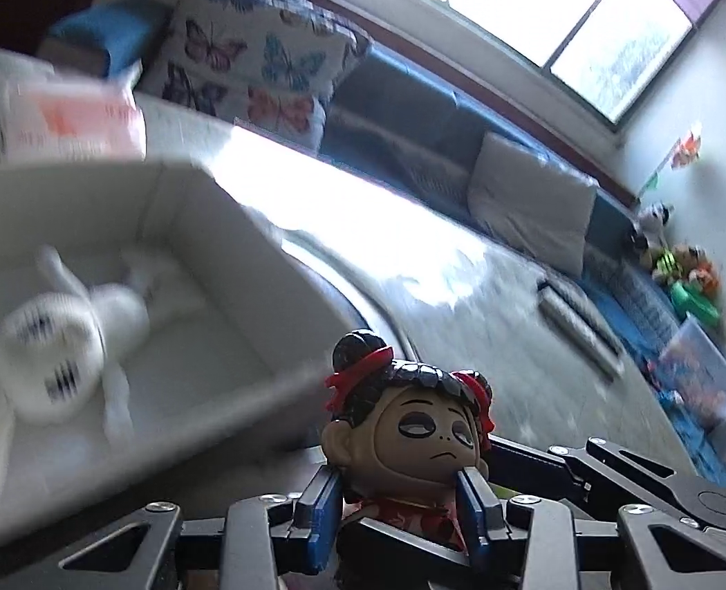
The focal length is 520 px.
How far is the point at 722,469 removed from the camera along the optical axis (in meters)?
1.457

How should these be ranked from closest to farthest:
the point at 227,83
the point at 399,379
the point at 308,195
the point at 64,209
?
the point at 399,379
the point at 64,209
the point at 308,195
the point at 227,83

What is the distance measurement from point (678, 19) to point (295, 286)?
342.7 centimetres

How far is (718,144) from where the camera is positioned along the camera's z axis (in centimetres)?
215.5

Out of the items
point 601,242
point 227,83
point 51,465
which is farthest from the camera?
point 601,242

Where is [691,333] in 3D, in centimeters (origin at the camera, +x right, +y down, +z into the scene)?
(129.6, 12.5, 173.2)

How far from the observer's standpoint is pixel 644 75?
2.700 meters

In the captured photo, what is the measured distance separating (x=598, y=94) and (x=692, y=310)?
159.9 centimetres

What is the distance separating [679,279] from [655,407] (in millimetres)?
1826

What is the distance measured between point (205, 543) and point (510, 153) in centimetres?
206.7

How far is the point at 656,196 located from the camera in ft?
8.079

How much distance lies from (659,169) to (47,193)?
2950mm

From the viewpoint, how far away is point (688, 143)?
2.214 metres

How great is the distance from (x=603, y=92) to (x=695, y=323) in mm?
1742

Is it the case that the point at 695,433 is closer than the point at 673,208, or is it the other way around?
the point at 695,433

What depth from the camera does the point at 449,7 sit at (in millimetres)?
2375

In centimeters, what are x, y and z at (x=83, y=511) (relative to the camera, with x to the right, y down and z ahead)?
(-9.9, 7.2, 14.7)

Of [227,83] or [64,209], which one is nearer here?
[64,209]

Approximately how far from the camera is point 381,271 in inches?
20.14

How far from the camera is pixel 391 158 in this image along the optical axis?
6.250 feet

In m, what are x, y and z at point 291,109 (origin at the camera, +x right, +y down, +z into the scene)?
(-0.230, -0.587, 1.539)

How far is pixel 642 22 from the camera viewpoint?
248.2 cm

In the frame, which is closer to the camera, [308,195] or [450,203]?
[308,195]
